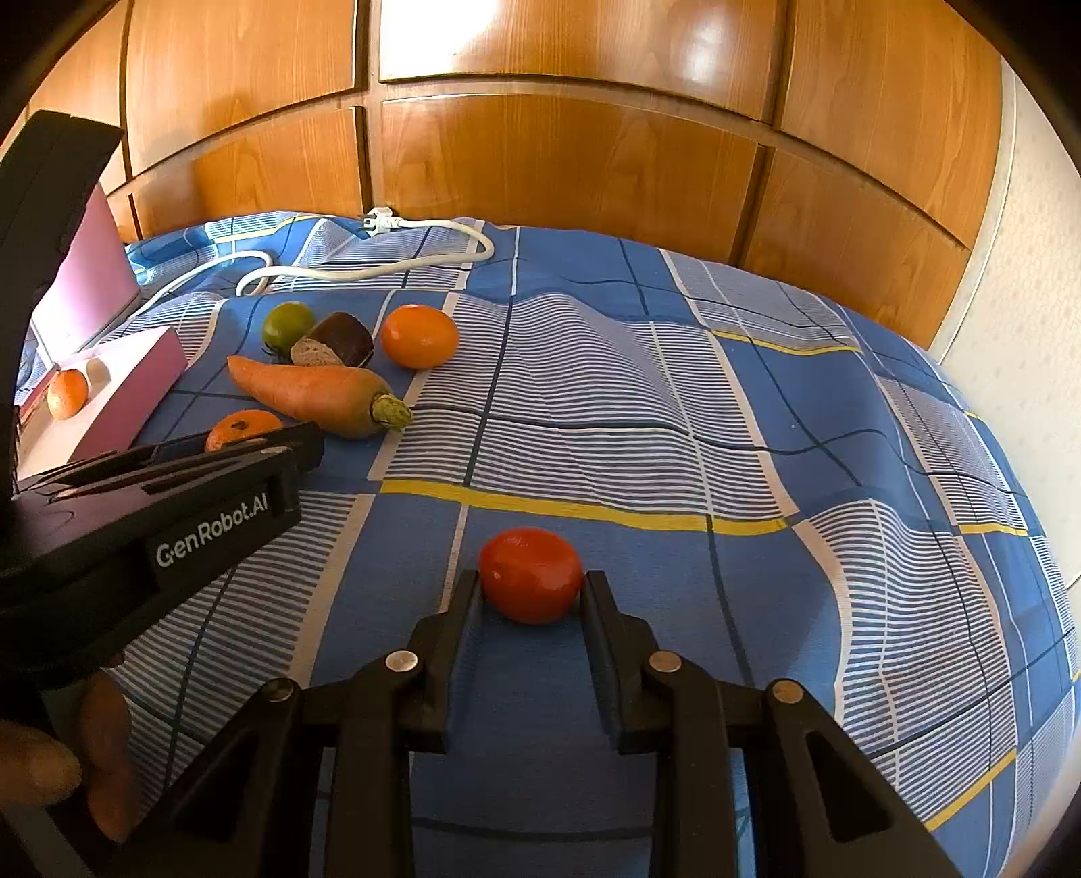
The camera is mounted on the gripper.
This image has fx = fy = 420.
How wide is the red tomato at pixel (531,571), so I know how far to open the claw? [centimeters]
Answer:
3 centimeters
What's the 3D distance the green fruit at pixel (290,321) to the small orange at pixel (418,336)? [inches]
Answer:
roughly 3 inches
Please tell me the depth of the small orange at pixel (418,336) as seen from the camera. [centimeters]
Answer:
That's 19 centimeters.
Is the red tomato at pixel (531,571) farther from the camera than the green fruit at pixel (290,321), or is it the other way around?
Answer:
The green fruit is the farther one.
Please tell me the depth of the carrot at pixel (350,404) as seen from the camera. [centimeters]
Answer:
Roughly 15 centimeters from the viewpoint.
